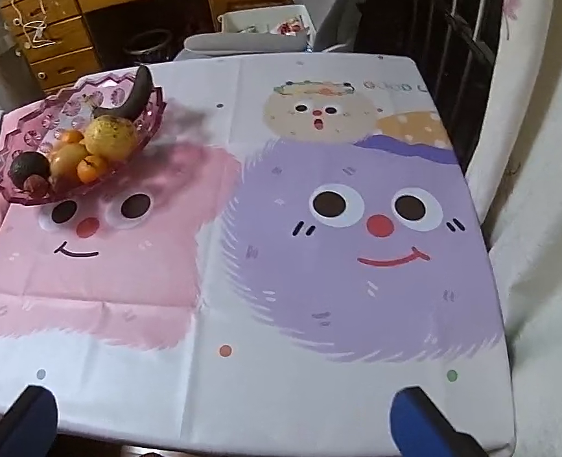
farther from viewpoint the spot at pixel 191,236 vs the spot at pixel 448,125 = The spot at pixel 448,125
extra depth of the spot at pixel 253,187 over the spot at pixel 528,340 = 16.3 cm
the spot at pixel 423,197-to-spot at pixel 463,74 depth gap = 22.3 cm
